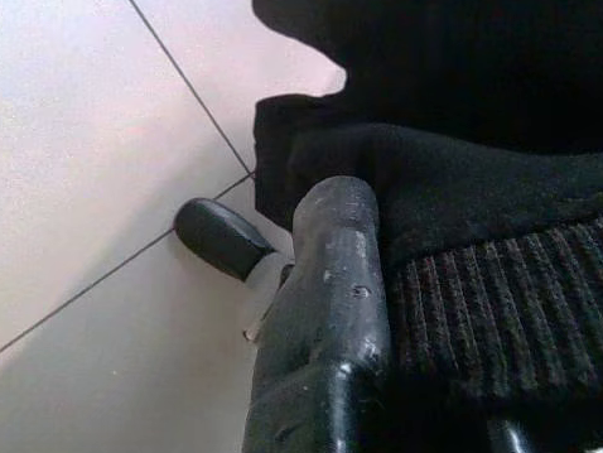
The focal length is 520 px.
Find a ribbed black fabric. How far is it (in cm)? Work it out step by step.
Position in the image: (598, 308)
Opposite edges: (556, 227), (575, 396)
Apparent size = sqrt((575 - 556)^2 + (396 - 227)^2) = 170 px
Actual size: about 2.0 cm
Distance = focal length * actual size / apparent size = 520 * 2.0 / 170 = 6.1 cm
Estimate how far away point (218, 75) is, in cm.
63.4
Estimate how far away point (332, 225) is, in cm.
7.5
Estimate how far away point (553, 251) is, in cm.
6.3
